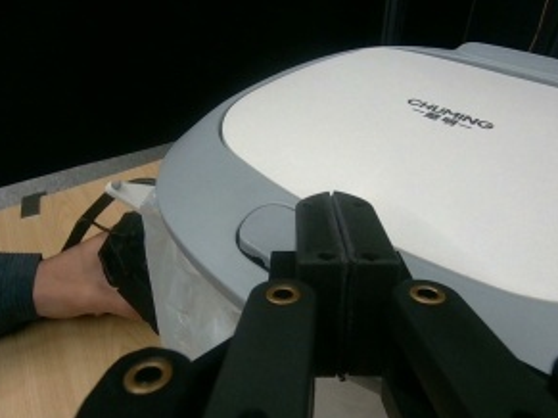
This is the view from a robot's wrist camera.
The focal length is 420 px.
does the small rounded button at (x=267, y=232) exceed 28 cm in distance from the camera
Return a boolean.
False
I need to know which is nearer the camera, the white lid panel at (x=478, y=173) or the point at (x=340, y=252).
The point at (x=340, y=252).
Give the depth of the point at (x=418, y=271) relative to the camera.
9.6 cm.
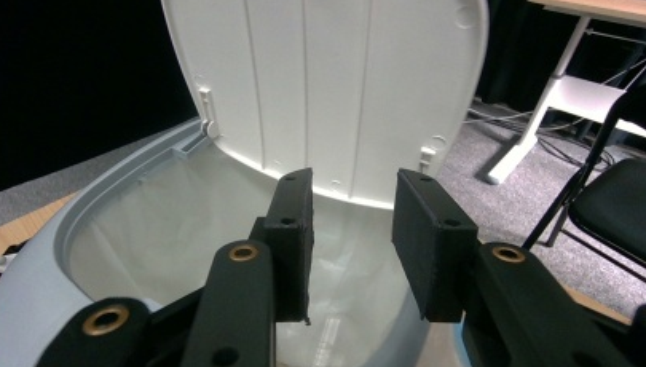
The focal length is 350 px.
does the point at (x=592, y=136) exceed 80 cm in distance from the camera
Return a boolean.
True
I need to know which is nearer the camera, the point at (x=249, y=189) or the point at (x=123, y=146).
The point at (x=249, y=189).
Give the depth of the point at (x=587, y=74) relative to the camera.
156.3 cm.
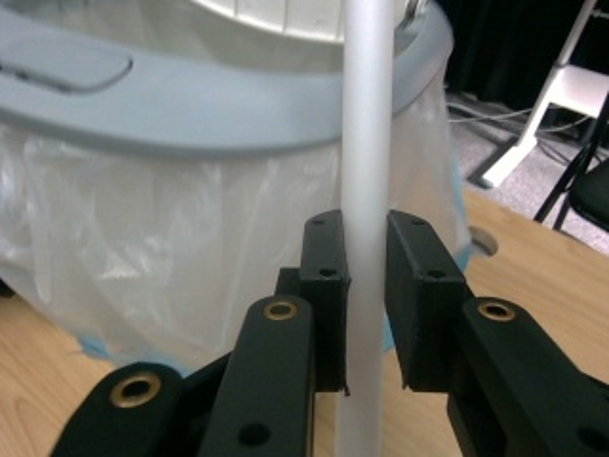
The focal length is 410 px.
does the thin white handle bar at (x=364, y=134) exceed 5 cm in distance from the camera
Return a boolean.
True
I need to know which is nearer the camera, the point at (x=275, y=124) or the point at (x=271, y=56).
The point at (x=275, y=124).
Give the depth of the point at (x=21, y=425) relative to the camera.
28.2 cm.
